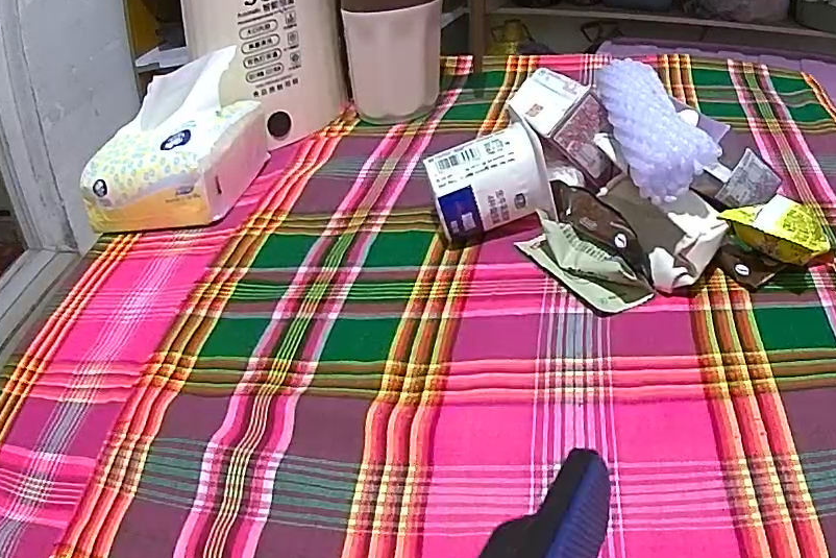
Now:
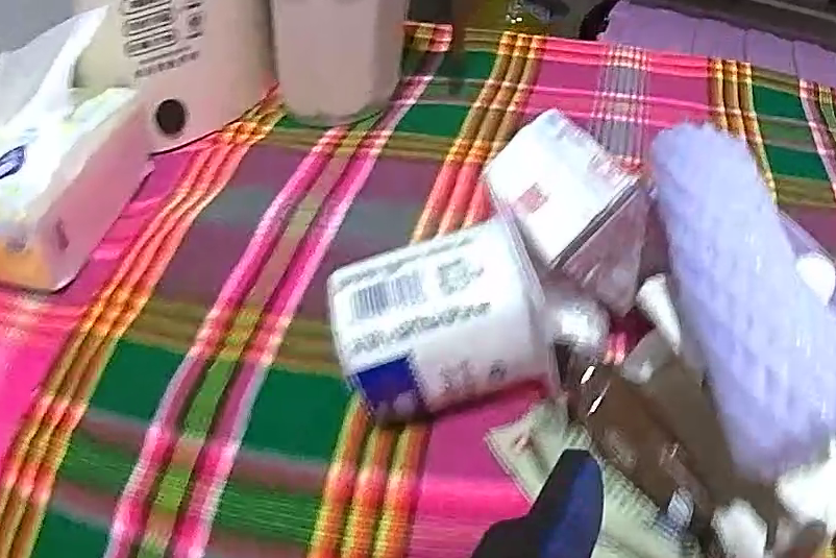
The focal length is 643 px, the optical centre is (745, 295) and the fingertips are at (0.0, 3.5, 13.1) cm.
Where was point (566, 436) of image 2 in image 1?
[559, 230]
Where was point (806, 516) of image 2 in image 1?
[689, 237]
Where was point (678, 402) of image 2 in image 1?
[621, 202]
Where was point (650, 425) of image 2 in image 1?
[604, 210]
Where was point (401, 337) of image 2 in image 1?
[465, 177]
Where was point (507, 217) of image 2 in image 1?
[520, 121]
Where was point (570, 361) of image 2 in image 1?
[560, 190]
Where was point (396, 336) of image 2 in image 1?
[462, 177]
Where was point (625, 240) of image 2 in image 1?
[587, 127]
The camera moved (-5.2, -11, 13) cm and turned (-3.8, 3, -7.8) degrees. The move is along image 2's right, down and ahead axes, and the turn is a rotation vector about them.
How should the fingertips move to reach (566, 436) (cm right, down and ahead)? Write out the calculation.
Match in image 1: (559, 230)
Lens distortion: small
With the camera's turn undone = (559, 230) rotated by (3.8, -3, 7.8) degrees = (534, 157)
Shift in y = 157 - 436 = -279 px
Pixels from centre = 157 - 295 = -138 px
Depth = (focal length × move down - pixels from centre × move ahead) / shift = (643 × (-11) - (-138) × 13) / (-279) = (-7073 - (-1794)) / (-279) = -5279 / (-279) = 18.9 cm
Right of the camera ≈ -5.5 cm
Down from the camera ≈ 4.3 cm
From the fingertips = (right, down, depth) - fingertips = (-5.5, 4.3, 18.9) - (0.0, 3.5, 13.1) = (-5.5, 0.8, 5.8) cm
Between the fingers? no
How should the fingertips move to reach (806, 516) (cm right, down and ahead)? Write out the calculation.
Match in image 1: (689, 237)
Lens distortion: small
With the camera's turn undone = (689, 237) rotated by (3.8, -3, 7.8) degrees = (666, 184)
Shift in y = 184 - 516 = -332 px
Pixels from centre = 184 - 295 = -111 px
Depth = (focal length × move down - pixels from centre × move ahead) / shift = (643 × (-11) - (-111) × 13) / (-332) = (-7073 - (-1443)) / (-332) = -5630 / (-332) = 17.0 cm
Right of the camera ≈ 1.7 cm
Down from the camera ≈ 6.1 cm
From the fingertips = (right, down, depth) - fingertips = (1.7, 6.1, 17.0) - (0.0, 3.5, 13.1) = (1.7, 2.6, 3.9) cm
Between the fingers? no
